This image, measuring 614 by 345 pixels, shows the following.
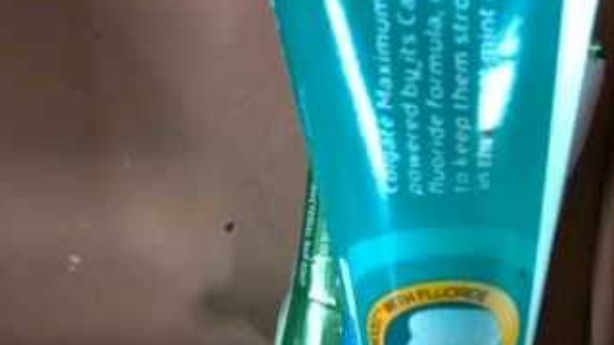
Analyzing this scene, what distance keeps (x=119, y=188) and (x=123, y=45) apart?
0.03 metres

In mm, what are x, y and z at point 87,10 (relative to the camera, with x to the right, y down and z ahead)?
(-48, -36, 156)

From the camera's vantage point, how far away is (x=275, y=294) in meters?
0.16

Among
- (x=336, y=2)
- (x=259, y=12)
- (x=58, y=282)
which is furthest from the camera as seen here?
(x=58, y=282)

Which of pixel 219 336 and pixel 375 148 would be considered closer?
pixel 375 148

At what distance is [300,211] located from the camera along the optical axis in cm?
15.4

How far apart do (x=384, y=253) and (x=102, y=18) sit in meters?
0.12

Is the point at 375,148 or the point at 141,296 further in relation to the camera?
the point at 141,296

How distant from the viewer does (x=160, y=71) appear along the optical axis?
0.16 m

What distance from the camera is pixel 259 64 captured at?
0.15 metres

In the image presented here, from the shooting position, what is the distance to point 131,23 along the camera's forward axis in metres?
0.15

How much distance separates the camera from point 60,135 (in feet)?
0.53

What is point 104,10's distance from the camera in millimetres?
156

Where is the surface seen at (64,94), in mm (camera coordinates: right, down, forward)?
(-55, -18, 161)

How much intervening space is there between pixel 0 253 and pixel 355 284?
134 mm

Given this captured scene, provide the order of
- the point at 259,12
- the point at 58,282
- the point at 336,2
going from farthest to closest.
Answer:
1. the point at 58,282
2. the point at 259,12
3. the point at 336,2

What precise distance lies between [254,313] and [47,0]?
3.41 inches

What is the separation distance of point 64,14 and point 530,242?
0.433ft

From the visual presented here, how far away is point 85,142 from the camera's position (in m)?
0.16

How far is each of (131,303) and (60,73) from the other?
0.06 m

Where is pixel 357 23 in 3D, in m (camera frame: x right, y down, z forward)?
(0.004, -0.012, 0.053)

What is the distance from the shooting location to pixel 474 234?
58 millimetres

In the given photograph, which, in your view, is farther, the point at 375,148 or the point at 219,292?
the point at 219,292
